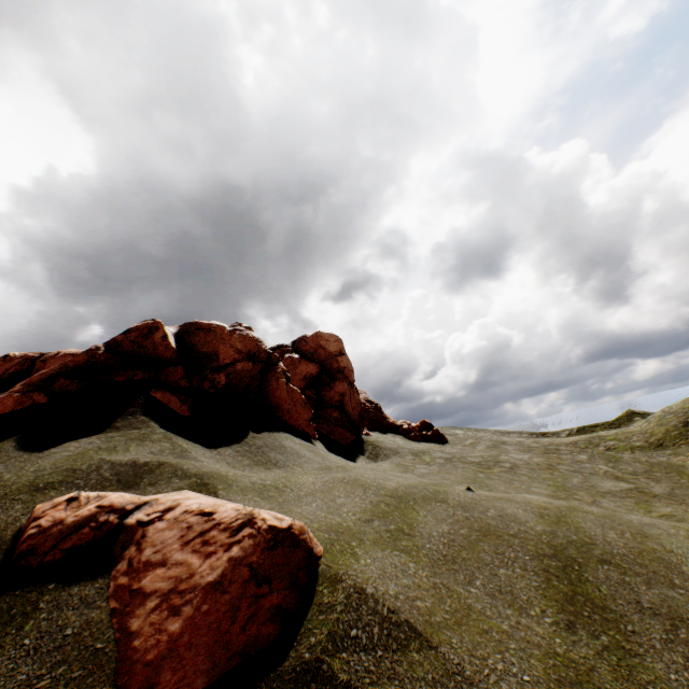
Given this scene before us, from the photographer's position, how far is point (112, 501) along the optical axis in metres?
5.85

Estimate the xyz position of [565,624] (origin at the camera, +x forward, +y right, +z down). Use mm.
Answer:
(5297, 3402, 4312)

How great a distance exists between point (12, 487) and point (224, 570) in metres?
5.75

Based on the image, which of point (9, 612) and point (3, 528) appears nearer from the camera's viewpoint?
point (9, 612)

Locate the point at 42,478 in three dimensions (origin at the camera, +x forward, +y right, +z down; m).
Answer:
(7.19, -6.30, 2.80)

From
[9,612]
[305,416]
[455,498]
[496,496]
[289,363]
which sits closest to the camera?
[9,612]

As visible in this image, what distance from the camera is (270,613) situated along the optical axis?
4098mm

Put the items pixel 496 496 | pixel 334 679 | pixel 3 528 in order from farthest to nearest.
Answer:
pixel 496 496
pixel 3 528
pixel 334 679

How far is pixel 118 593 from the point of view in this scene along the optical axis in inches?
176

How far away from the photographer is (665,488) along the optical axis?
16.8 meters

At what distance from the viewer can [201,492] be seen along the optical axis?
7199 millimetres

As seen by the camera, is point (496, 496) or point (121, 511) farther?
point (496, 496)

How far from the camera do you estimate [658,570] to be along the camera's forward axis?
7082 mm

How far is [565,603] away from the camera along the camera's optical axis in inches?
226

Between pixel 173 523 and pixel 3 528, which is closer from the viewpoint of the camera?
pixel 173 523

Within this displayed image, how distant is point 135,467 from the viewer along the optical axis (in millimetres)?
7832

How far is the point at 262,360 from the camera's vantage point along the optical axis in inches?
633

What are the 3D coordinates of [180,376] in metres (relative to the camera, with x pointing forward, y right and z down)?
(13.03, -6.21, 1.20)

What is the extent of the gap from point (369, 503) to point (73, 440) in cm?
792

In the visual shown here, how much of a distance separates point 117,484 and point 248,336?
9.39 meters

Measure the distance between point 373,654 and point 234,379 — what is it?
38.9 ft

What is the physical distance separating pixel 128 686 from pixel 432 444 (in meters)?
22.2

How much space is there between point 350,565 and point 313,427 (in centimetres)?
1173
